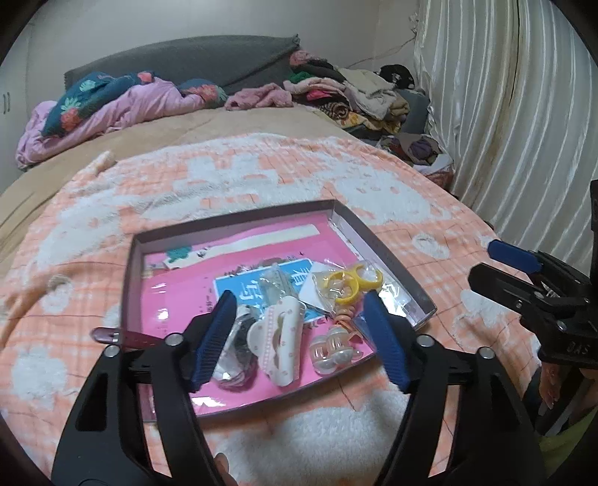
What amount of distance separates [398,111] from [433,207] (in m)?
1.445

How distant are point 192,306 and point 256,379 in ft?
0.339

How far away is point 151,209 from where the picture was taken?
1.115ft

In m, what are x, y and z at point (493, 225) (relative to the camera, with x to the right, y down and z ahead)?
(1.293, -0.083, 1.111)

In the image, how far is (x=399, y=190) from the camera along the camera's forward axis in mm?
491

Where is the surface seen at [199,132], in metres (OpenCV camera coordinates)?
(-0.378, -0.405, 0.756)

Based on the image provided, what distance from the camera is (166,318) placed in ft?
0.663

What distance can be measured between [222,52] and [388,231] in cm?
193.9

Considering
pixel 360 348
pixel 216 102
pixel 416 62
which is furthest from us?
pixel 416 62

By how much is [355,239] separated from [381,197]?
18.3cm

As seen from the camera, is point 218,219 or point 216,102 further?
point 216,102

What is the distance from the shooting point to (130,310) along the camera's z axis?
17.8 cm

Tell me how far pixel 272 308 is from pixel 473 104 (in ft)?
5.846

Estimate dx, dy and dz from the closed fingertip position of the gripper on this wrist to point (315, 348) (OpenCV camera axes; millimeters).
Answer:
(15, 61, 53)

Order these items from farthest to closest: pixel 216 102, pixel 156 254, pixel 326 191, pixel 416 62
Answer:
pixel 416 62
pixel 216 102
pixel 326 191
pixel 156 254

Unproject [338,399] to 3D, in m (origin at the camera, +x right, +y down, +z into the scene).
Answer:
(0.036, 0.146, 0.169)

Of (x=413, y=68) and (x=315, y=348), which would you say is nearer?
(x=315, y=348)

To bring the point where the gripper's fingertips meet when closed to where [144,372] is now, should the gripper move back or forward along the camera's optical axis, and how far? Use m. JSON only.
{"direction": "back", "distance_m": 0.073}

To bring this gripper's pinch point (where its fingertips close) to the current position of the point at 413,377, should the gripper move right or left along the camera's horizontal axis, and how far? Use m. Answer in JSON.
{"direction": "right", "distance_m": 0.038}

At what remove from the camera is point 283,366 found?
0.161 metres

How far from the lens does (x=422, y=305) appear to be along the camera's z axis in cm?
22.2

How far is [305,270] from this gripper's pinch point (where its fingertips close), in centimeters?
14.6

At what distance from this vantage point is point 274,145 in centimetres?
64.8

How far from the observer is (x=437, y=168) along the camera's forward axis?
1.244 m

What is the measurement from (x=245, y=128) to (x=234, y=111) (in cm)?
40.0

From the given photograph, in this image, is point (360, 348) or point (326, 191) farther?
point (326, 191)

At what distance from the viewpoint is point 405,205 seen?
44.3cm
